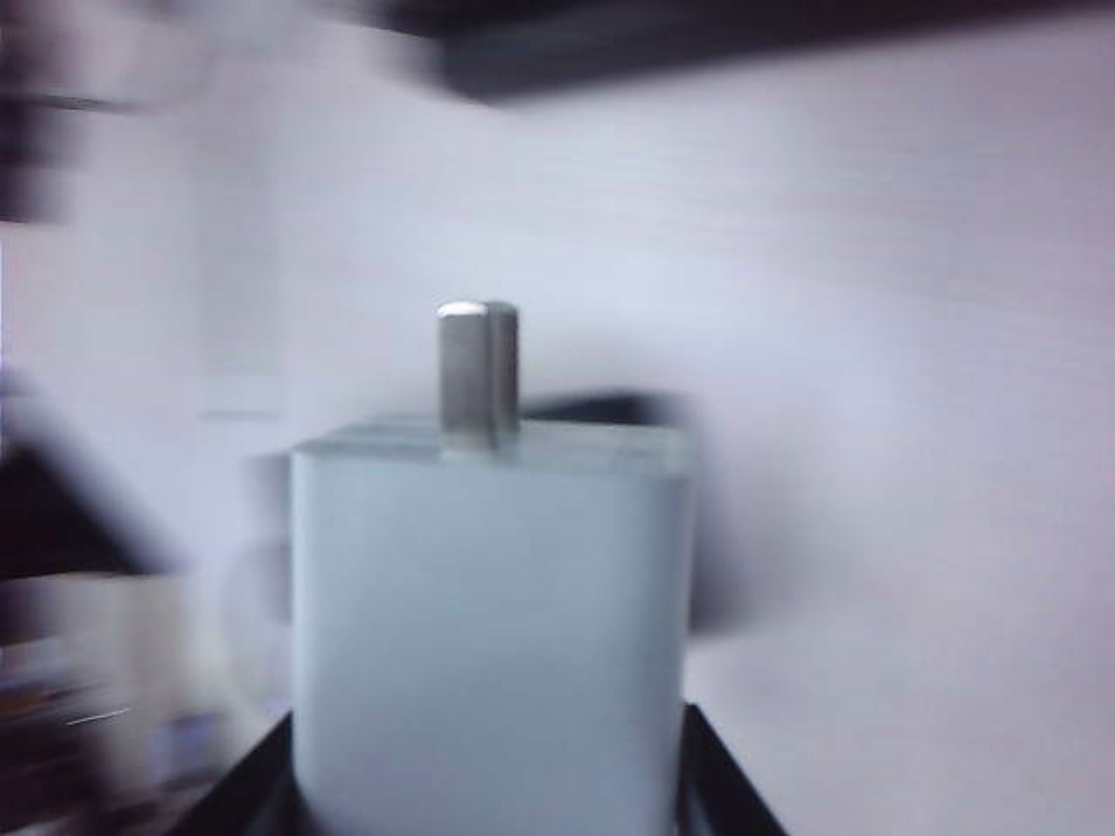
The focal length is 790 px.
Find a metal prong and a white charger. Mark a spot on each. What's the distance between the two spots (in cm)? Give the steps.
Metal prong: at (476, 364), depth ~ 8.9 cm
White charger: at (486, 610), depth ~ 8.2 cm
Gap in the image plane ~ 2.6 cm
Depth gap = 8.9 - 8.2 = 0.7 cm
Straight-line distance = sqrt(gap in the image plane**2 + depth gap**2) = sqrt(2.6**2 + 0.7**2) = 2.7 cm
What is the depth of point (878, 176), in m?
0.187
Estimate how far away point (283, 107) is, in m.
0.401
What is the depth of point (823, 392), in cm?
20.5
